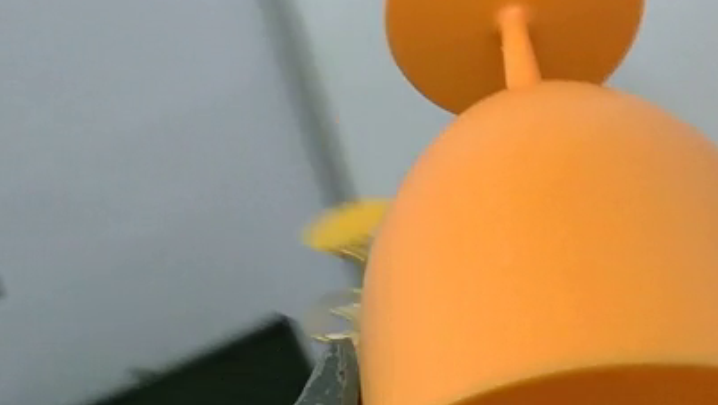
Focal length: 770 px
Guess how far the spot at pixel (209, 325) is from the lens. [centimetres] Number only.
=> 95.7
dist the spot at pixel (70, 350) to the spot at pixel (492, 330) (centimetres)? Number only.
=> 82.8
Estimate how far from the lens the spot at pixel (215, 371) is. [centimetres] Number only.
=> 79.2
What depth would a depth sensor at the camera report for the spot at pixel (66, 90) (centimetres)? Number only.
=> 81.6
